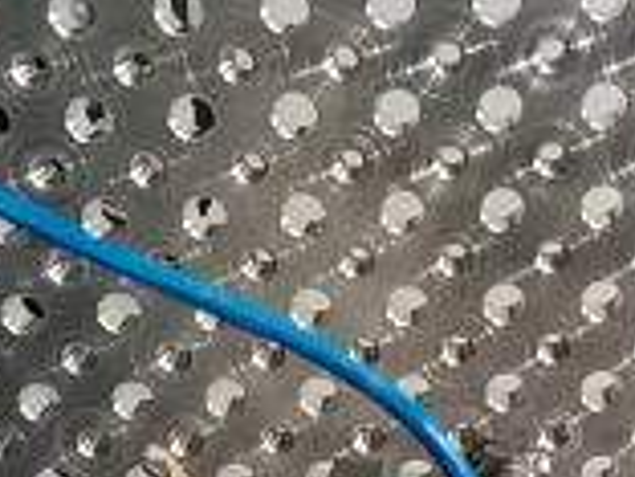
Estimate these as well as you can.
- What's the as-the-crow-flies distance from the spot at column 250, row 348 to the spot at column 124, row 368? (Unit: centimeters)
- 2.9 centimeters.
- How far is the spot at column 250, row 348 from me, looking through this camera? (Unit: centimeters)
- 26.8 centimeters.
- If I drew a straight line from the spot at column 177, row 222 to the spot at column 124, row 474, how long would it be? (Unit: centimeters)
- 6.1 centimeters.
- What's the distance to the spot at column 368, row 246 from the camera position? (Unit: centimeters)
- 25.9 centimeters.
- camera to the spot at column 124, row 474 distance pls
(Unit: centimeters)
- 28.0 centimeters.
